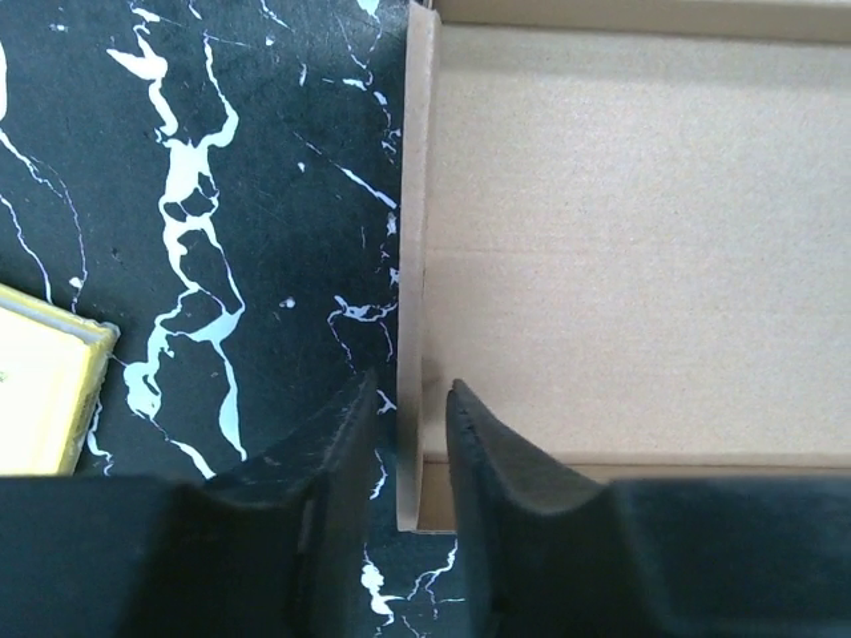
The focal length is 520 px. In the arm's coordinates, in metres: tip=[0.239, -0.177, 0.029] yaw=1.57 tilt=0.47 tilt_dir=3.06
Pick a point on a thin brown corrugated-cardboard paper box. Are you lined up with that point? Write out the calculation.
Thin brown corrugated-cardboard paper box: pixel (628, 172)
Going straight down, the gripper lands at: (409, 388)
Offset right in the image ~ 0.058 m
Offset up in the image ~ 0.058 m
Image right, in the arm's axes = (cos(yaw), sin(yaw)) = (cos(1.57), sin(1.57)) = (0.001, 1.000)
Image up, in the arm's axes = (-sin(yaw), cos(yaw)) = (-1.000, 0.001)
Move = offset right * image right + offset up * image up = 0.058 * (0.001, 1.000) + 0.058 * (-1.000, 0.001) = (-0.058, 0.058) m
Goal = tip + move = (0.239, -0.177) + (-0.058, 0.058) = (0.181, -0.119) m
Length of the move = sqrt((-0.058)**2 + 0.058**2) = 0.082 m
Lined up (within 0.02 m)? 0.082 >= 0.02, so no
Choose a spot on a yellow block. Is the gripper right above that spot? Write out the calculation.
Yellow block: pixel (55, 352)
Going straight down, the gripper lands at: (409, 388)
Offset right in the image ~ -0.099 m
Offset up in the image ~ 0.012 m
Image right, in the arm's axes = (cos(yaw), sin(yaw)) = (cos(1.57), sin(1.57)) = (0.001, 1.000)
Image up, in the arm's axes = (-sin(yaw), cos(yaw)) = (-1.000, 0.001)
Move = offset right * image right + offset up * image up = -0.099 * (0.001, 1.000) + 0.012 * (-1.000, 0.001) = (-0.012, -0.099) m
Goal = tip + move = (0.239, -0.177) + (-0.012, -0.099) = (0.227, -0.276) m
Length of the move = sqrt((-0.012)**2 + (-0.099)**2) = 0.100 m
Lined up (within 0.02 m)? 0.100 >= 0.02, so no
